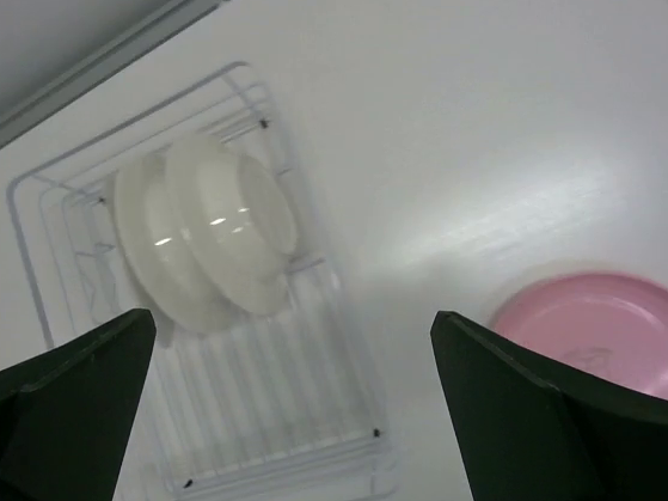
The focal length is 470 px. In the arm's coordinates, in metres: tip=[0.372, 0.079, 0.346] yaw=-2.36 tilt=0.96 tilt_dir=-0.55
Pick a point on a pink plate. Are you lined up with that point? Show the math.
Pink plate: at (599, 330)
Going straight down, the gripper lands at: (401, 291)
Gap right in the picture ≈ 0.180 m
Gap up in the picture ≈ -0.037 m
Picture right, in the arm's axes = (cos(yaw), sin(yaw)) = (cos(-2.36), sin(-2.36)) = (-0.710, -0.704)
Picture up, in the arm's axes = (-sin(yaw), cos(yaw)) = (0.704, -0.710)
Move = gap right × picture right + gap up × picture up = 0.180 × (-0.710, -0.704) + (-0.037) × (0.704, -0.710) = (-0.154, -0.100) m
New position = tip + move = (0.372, 0.079) + (-0.154, -0.100) = (0.218, -0.021) m
Length of the move = √((-0.154)² + (-0.100)²) = 0.184 m
Lined up (within 0.02 m)? 0.184 ≥ 0.02, so no
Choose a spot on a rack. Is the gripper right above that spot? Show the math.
Rack: at (276, 438)
Going straight down, the gripper lands at: (401, 291)
Gap right in the picture ≈ -0.139 m
Gap up in the picture ≈ -0.164 m
Picture right, in the arm's axes = (cos(yaw), sin(yaw)) = (cos(-2.36), sin(-2.36)) = (-0.710, -0.704)
Picture up, in the arm's axes = (-sin(yaw), cos(yaw)) = (0.704, -0.710)
Move = gap right × picture right + gap up × picture up = -0.139 × (-0.710, -0.704) + (-0.164) × (0.704, -0.710) = (-0.017, 0.214) m
New position = tip + move = (0.372, 0.079) + (-0.017, 0.214) = (0.355, 0.293) m
Length of the move = √((-0.017)² + 0.214²) = 0.215 m
Lined up (within 0.02 m)? 0.215 ≥ 0.02, so no
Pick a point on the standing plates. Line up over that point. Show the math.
Standing plates: at (210, 238)
Going straight down, the gripper lands at: (401, 291)
Gap right in the picture ≈ -0.127 m
Gap up in the picture ≈ 0.044 m
Picture right, in the arm's axes = (cos(yaw), sin(yaw)) = (cos(-2.36), sin(-2.36)) = (-0.710, -0.704)
Picture up, in the arm's axes = (-sin(yaw), cos(yaw)) = (0.704, -0.710)
Move = gap right × picture right + gap up × picture up = -0.127 × (-0.710, -0.704) + 0.044 × (0.704, -0.710) = (0.121, 0.058) m
New position = tip + move = (0.372, 0.079) + (0.121, 0.058) = (0.493, 0.137) m
Length of the move = √(0.121² + 0.058²) = 0.134 m
Lined up already (within 0.02 m)? 0.134 ≥ 0.02, so no
